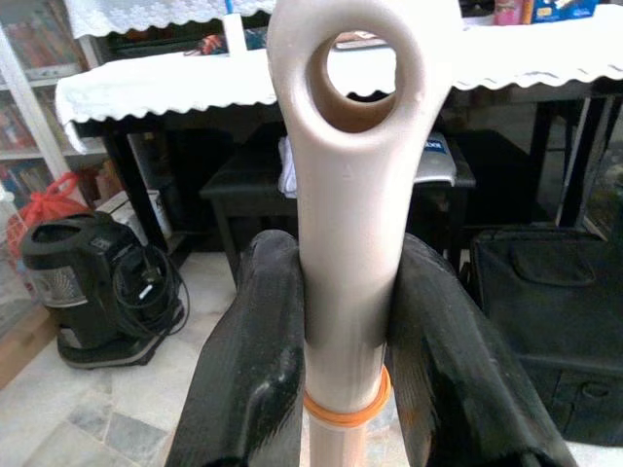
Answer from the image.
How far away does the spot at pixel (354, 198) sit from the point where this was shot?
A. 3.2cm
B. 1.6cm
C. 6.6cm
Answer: C
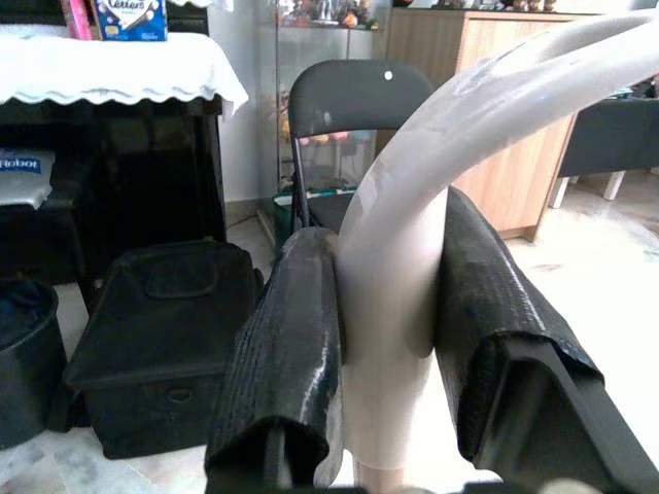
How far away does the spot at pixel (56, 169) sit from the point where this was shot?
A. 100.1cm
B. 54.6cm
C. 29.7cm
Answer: A
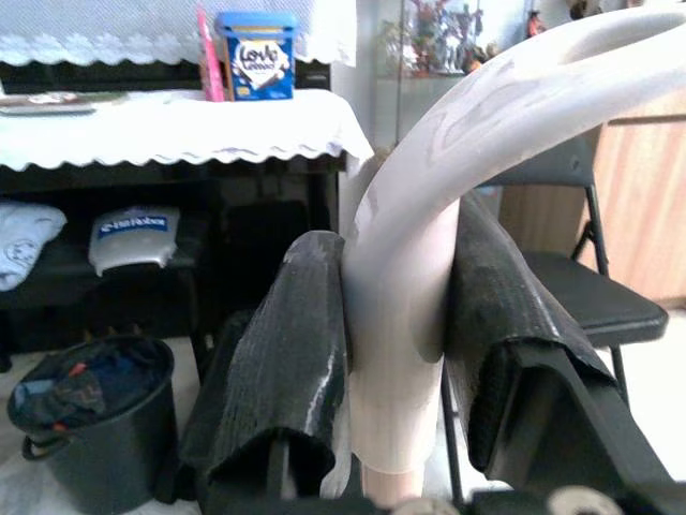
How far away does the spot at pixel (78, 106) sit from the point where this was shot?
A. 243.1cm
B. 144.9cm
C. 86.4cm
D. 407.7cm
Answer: C
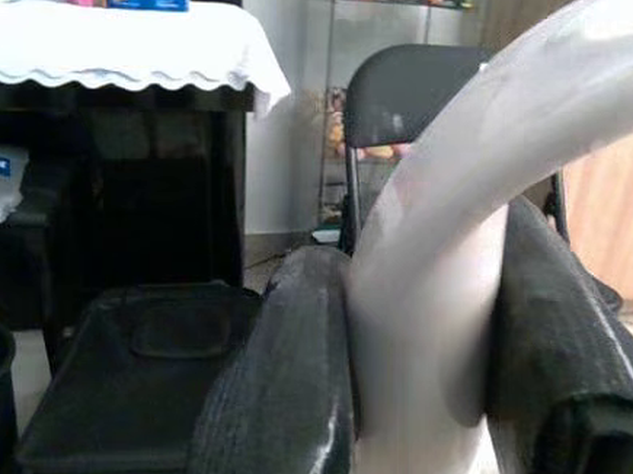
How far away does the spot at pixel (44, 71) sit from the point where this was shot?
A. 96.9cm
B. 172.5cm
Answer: A
